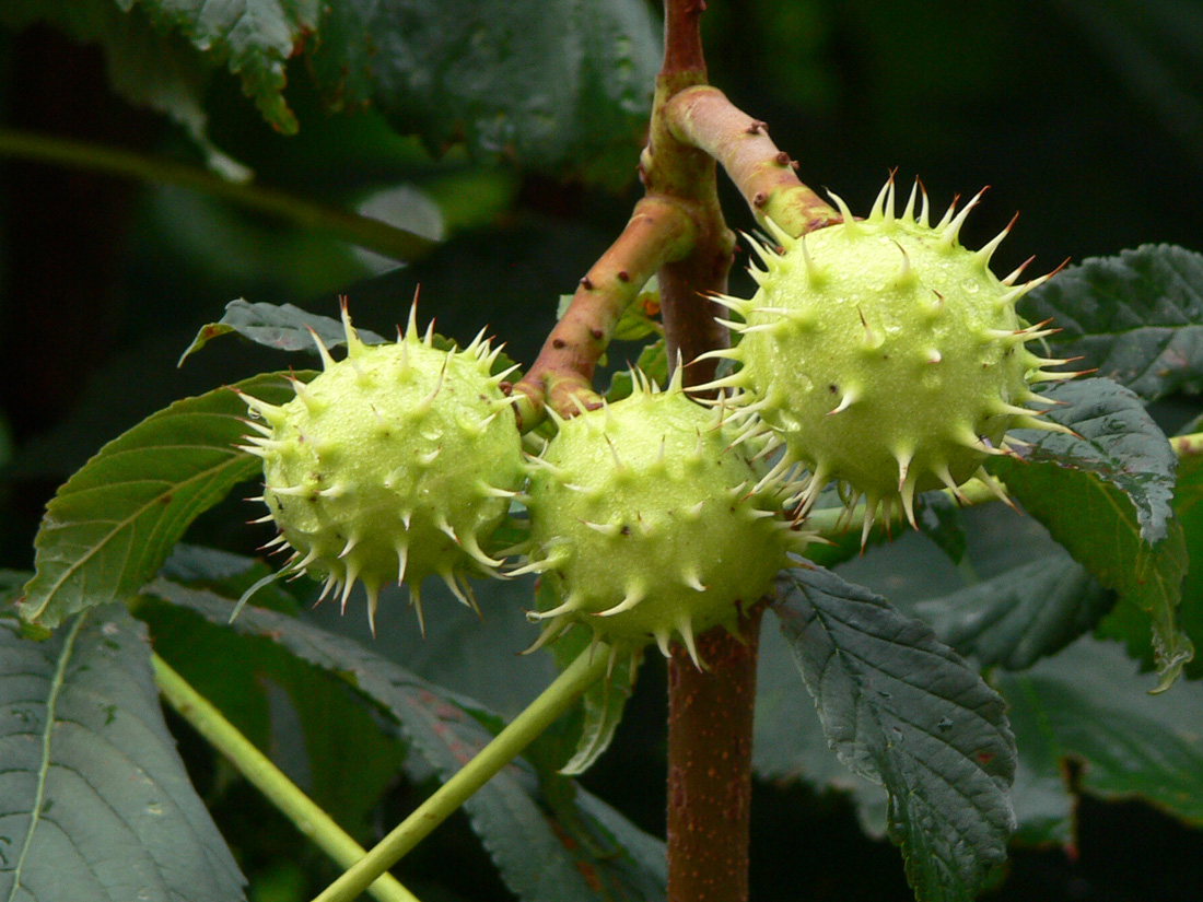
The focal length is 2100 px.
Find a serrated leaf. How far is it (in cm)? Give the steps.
Location: (1109, 502)
Endpoints: (1056, 386), (1181, 668)
Size in the image = sqrt((1181 - 1056)^2 + (668 - 386)^2) = 308 px
Physical size: about 5.3 cm
Depth = focal length * physical size / size in the image = 2100 * 5.3 / 308 = 36.1 cm
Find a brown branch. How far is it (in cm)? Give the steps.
Location: (600, 309)
Endpoints: (524, 428), (673, 201)
Size in the image = sqrt((673 - 524)^2 + (428 - 201)^2) = 272 px
Physical size: about 4.6 cm
Depth = focal length * physical size / size in the image = 2100 * 4.6 / 272 = 35.5 cm
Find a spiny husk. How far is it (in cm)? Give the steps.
Location: (886, 355)
Endpoints: (716, 351), (1073, 373)
Size in the image = sqrt((1073 - 716)^2 + (373 - 351)^2) = 358 px
Physical size: about 5.5 cm
Depth = focal length * physical size / size in the image = 2100 * 5.5 / 358 = 32.3 cm
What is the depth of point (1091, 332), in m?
0.41
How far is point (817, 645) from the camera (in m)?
0.37
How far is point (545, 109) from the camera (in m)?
0.54
